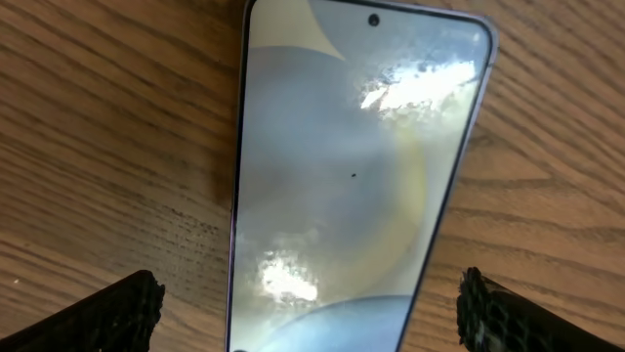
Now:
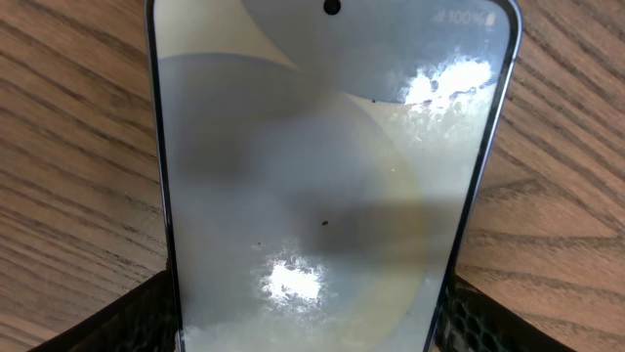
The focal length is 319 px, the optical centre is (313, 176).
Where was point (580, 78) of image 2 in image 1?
[512, 60]
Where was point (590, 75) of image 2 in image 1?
[519, 58]
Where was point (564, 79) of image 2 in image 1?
[502, 61]
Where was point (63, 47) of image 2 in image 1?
[142, 48]
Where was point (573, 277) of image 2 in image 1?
[522, 212]
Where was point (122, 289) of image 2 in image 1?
[176, 238]
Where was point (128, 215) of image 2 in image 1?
[184, 175]
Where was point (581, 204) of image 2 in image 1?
[523, 154]
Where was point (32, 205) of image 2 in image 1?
[110, 170]
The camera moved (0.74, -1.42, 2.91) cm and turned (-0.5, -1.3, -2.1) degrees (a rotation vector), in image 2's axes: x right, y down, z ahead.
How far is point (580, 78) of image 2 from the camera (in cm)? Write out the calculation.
In image 1: (512, 60)
Lens distortion: small
Corrected for the turn = (512, 60) rotated by (0.5, 1.3, 2.1) degrees = (527, 63)
Parallax in x = 527 - 580 = -53 px
Pixels from centre = 527 - 313 = 214 px
Depth = (focal length * move right - pixels from centre * move ahead) / parallax = (319 * 0.74 - 214 * 2.91) / (-53) = (236.06 - 622.74) / (-53) = -386.68 / (-53) = 7.3 cm
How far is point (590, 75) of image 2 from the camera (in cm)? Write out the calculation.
In image 1: (519, 58)
Lens distortion: small
Corrected for the turn = (519, 58) rotated by (0.5, 1.3, 2.1) degrees = (534, 61)
Parallax in x = 534 - 590 = -56 px
Pixels from centre = 534 - 313 = 221 px
Depth = (focal length * move right - pixels from centre * move ahead) / parallax = (319 * 0.74 - 221 * 2.91) / (-56) = (236.06 - 643.11) / (-56) = -407.05 / (-56) = 7.3 cm
